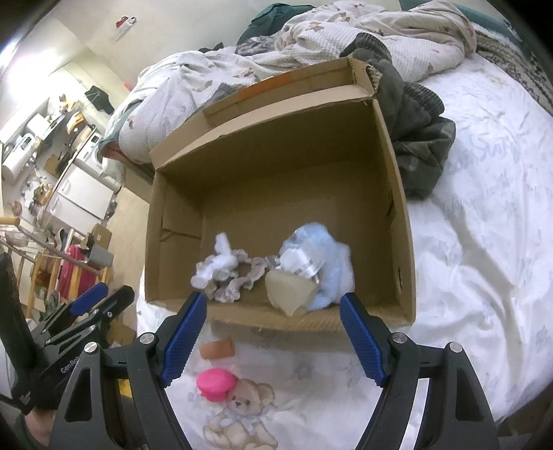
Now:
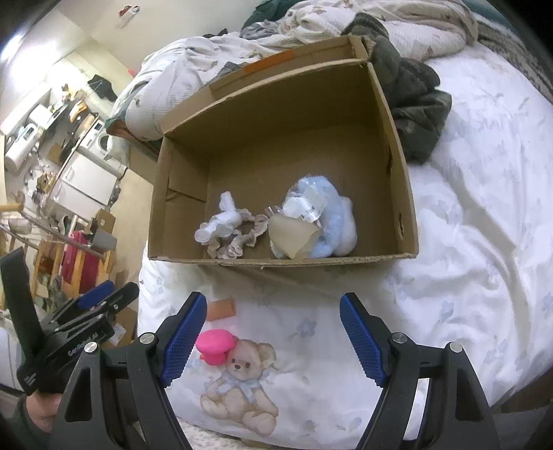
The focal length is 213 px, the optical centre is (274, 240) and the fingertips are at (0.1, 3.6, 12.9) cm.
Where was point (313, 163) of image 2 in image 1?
[312, 204]
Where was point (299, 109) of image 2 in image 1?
[297, 146]
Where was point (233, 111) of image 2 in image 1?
[227, 147]
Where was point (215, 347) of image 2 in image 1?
[216, 386]
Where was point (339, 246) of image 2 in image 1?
[337, 297]
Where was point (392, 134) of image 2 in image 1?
[396, 182]
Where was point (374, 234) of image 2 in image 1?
[372, 282]
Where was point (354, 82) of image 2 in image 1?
[356, 119]
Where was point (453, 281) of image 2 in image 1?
[449, 327]
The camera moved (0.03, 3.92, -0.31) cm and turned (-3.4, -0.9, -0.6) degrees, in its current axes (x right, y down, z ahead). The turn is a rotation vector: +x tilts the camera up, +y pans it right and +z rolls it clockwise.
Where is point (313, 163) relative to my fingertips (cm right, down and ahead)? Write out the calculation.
Match in image 1: (312, 204)
Lens distortion: too large to triangulate
Estimated depth ≈ 25.7 cm
Right of the camera ≈ 5.0 cm
Down from the camera ≈ -9.8 cm
From the fingertips = (right, down, depth) − fingertips = (5.0, -9.8, 25.7) − (0.1, 3.6, 12.9) = (4.9, -13.4, 12.8) cm
Between the fingers? no
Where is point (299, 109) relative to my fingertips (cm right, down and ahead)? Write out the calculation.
Match in image 1: (297, 146)
Lens distortion: too large to triangulate
Estimated depth ≈ 22.0 cm
Right of the camera ≈ 3.0 cm
Down from the camera ≈ -15.7 cm
From the fingertips = (right, down, depth) − fingertips = (3.0, -15.7, 22.0) − (0.1, 3.6, 12.9) = (2.9, -19.3, 9.1) cm
Between the fingers? no
